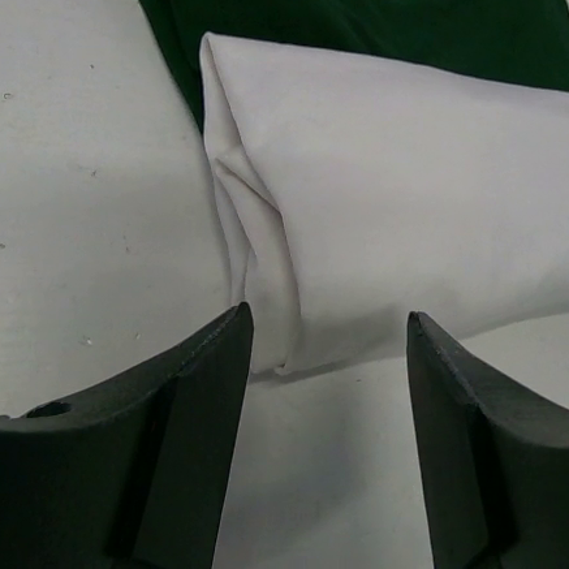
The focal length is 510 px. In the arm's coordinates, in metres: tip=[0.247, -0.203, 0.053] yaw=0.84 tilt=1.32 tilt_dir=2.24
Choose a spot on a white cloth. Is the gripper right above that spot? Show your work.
White cloth: at (386, 188)
Going straight down, the gripper lands at: (313, 326)
Offset right in the image ≈ 0.017 m
Offset up in the image ≈ 0.047 m
Image right, in the arm's axes = (cos(yaw), sin(yaw)) = (cos(0.84), sin(0.84)) = (0.667, 0.745)
Image up, in the arm's axes = (-sin(yaw), cos(yaw)) = (-0.745, 0.667)
Move = offset right × image right + offset up × image up = 0.017 × (0.667, 0.745) + 0.047 × (-0.745, 0.667) = (-0.024, 0.044) m
New position = tip + move = (0.247, -0.203) + (-0.024, 0.044) = (0.223, -0.159) m
Distance to move = √((-0.024)² + 0.044²) = 0.050 m
Lined up (within 0.02 m)? 0.050 ≥ 0.02, so no
